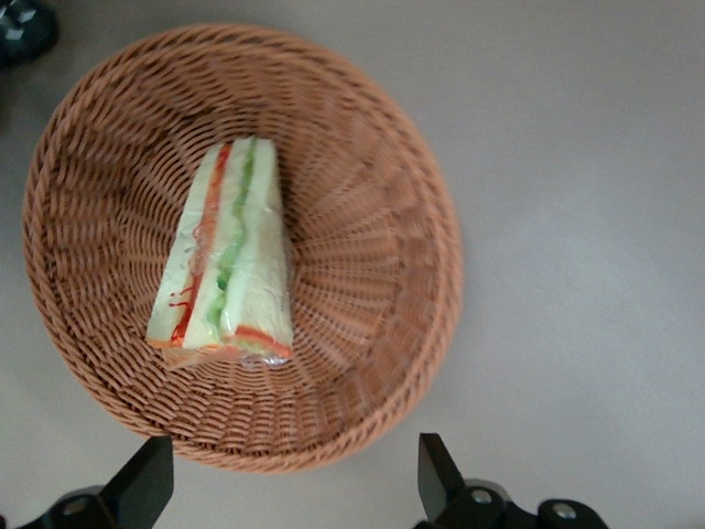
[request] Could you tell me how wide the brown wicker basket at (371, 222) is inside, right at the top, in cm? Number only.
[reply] 27.3
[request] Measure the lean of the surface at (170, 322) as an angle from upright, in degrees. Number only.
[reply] 52
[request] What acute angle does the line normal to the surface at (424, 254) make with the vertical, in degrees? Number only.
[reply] 57
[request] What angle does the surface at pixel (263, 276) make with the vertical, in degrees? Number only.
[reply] 20
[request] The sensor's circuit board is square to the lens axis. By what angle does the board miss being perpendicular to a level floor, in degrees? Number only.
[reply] 75
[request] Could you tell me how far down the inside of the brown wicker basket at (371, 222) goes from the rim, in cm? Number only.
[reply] 4.6
